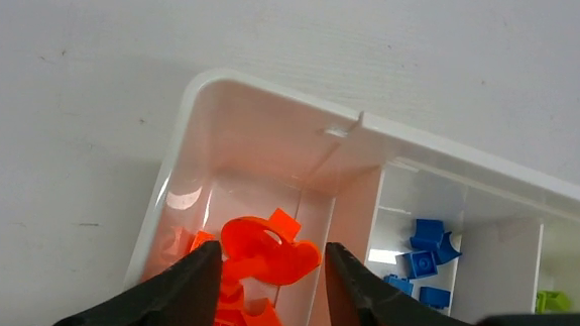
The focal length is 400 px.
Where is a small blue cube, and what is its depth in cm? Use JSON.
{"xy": [436, 298], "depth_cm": 23.4}
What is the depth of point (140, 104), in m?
0.228
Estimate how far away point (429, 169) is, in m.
0.173
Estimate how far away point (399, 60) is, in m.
0.274
